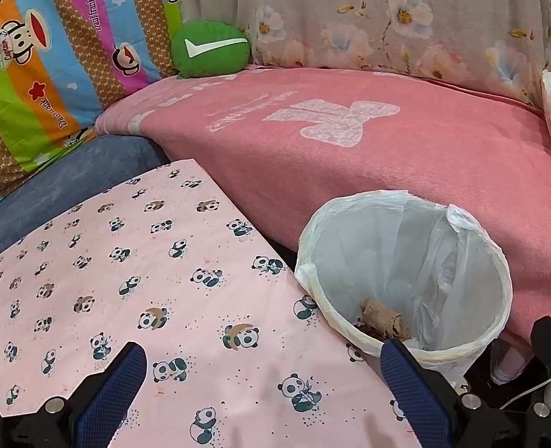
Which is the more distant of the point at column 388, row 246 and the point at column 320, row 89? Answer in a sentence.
In terms of distance to the camera, between the point at column 388, row 246 and the point at column 320, row 89 the larger belongs to the point at column 320, row 89.
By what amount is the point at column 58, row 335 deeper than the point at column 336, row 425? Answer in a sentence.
The additional distance from the camera to the point at column 58, row 335, beyond the point at column 336, row 425, is 83 mm.
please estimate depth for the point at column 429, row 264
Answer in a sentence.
The depth of the point at column 429, row 264 is 377 mm.
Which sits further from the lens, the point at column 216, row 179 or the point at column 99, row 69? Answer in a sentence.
In this photo, of the point at column 99, row 69 and the point at column 216, row 179, the more distant one is the point at column 99, row 69.
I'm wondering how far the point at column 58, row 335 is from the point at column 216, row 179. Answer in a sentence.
From the point at column 216, row 179 to the point at column 58, row 335 it is 458 mm.
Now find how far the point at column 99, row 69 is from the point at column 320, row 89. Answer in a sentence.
Measured point to point, the point at column 320, row 89 and the point at column 99, row 69 are 816 mm apart.
